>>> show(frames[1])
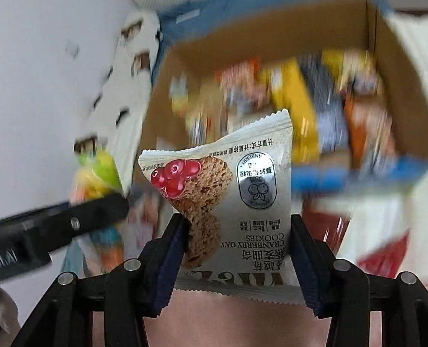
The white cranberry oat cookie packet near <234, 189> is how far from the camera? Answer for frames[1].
9.8cm

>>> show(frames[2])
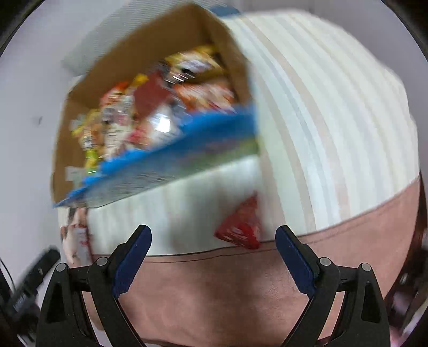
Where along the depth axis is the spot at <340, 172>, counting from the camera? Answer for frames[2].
13.5cm

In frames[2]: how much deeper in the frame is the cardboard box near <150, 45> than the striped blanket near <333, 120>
7.0cm

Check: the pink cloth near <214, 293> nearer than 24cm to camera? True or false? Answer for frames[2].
true

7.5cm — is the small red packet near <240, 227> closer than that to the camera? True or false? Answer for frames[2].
false

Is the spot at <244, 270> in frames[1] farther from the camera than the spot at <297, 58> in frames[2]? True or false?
false

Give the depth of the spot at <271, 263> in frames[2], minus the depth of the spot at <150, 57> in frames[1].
-92.3cm

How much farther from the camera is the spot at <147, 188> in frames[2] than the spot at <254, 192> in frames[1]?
12.0cm

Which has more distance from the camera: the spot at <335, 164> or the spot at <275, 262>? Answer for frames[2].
the spot at <275, 262>

